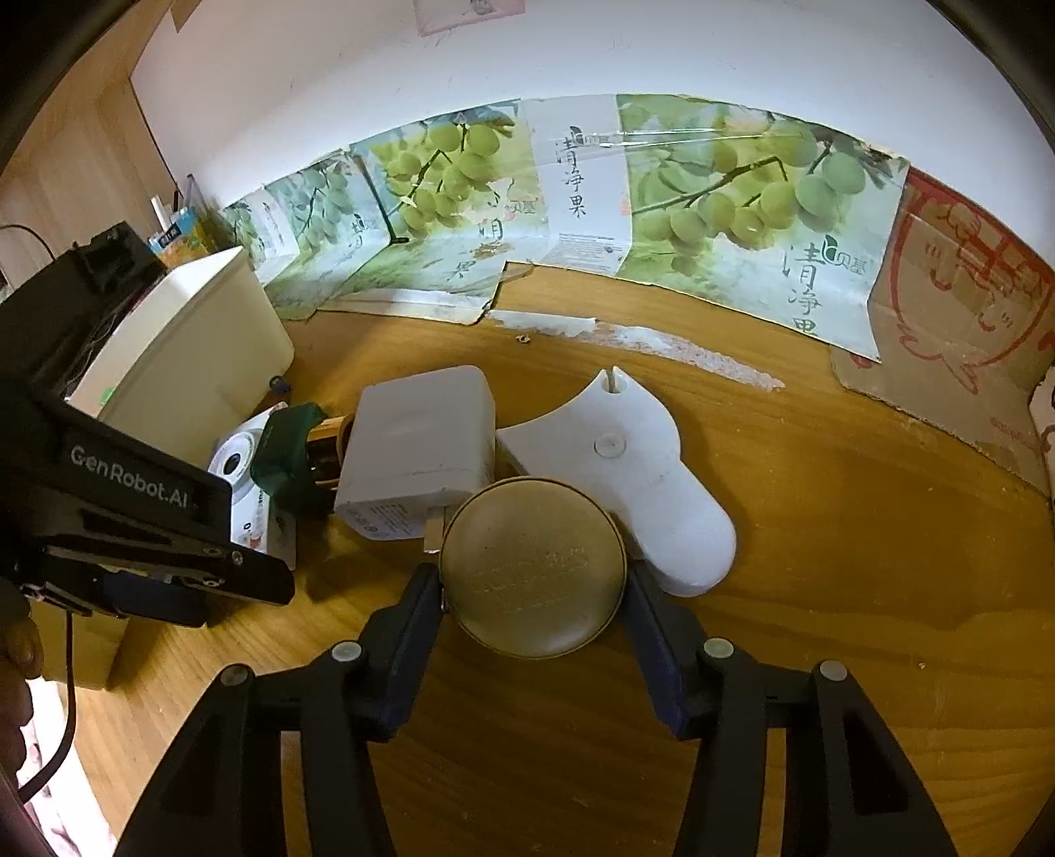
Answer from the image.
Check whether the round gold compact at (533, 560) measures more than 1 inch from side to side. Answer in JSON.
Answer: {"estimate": true}
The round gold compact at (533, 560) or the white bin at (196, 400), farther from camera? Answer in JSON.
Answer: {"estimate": "white bin"}
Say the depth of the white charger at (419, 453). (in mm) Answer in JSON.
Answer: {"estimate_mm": 130}
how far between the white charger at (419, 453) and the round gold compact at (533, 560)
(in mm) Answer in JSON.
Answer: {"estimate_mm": 53}
